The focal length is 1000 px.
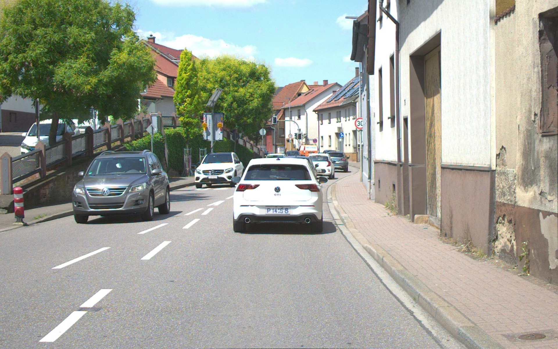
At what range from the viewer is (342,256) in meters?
14.9

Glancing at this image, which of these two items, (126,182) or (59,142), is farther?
(59,142)

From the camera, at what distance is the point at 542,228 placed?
10.3 m

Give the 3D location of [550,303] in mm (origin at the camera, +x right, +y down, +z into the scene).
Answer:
(2465, 1190, 8998)

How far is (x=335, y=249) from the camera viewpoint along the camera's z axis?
15957 mm

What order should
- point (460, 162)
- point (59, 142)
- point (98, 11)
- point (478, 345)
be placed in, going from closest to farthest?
point (478, 345) → point (460, 162) → point (98, 11) → point (59, 142)

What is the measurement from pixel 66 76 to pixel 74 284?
20.1 m

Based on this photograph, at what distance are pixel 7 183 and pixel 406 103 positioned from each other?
14.8m

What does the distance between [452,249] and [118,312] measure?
5.99 meters

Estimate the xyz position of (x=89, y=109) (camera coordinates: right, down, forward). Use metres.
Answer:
(-6.05, -1.96, 32.07)

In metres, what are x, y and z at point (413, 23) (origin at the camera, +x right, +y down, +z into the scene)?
(2.91, -3.12, 21.28)

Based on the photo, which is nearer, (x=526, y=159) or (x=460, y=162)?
(x=526, y=159)

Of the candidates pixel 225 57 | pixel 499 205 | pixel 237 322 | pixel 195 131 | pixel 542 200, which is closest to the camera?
pixel 237 322

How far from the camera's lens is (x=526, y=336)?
766 cm

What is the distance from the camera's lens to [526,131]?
10976 millimetres

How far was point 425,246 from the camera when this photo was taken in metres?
15.0

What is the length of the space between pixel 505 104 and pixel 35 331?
21.0 ft

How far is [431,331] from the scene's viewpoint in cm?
854

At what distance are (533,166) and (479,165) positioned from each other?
9.59ft

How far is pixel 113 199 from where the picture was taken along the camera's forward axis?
22.9 meters

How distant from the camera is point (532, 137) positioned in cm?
1074

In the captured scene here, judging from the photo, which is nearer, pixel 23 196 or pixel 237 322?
pixel 237 322

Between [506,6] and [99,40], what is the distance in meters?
20.9
